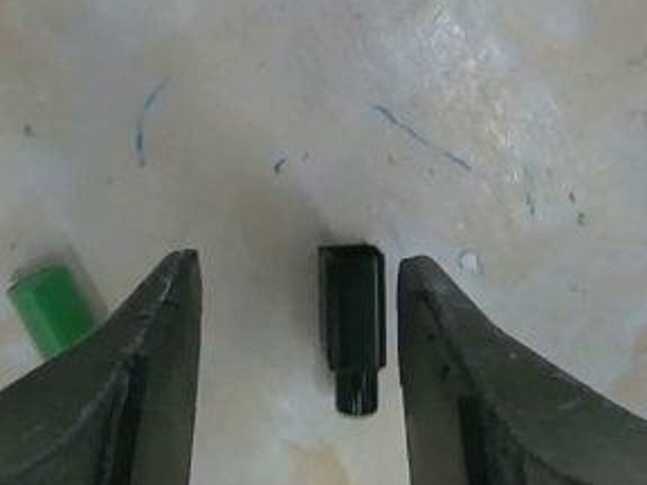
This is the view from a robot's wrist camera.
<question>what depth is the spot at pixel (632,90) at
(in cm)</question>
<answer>18.3 centimeters.</answer>
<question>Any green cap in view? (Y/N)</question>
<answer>Y</answer>
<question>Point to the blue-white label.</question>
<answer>This image doesn't seem to have a blue-white label in it.</answer>
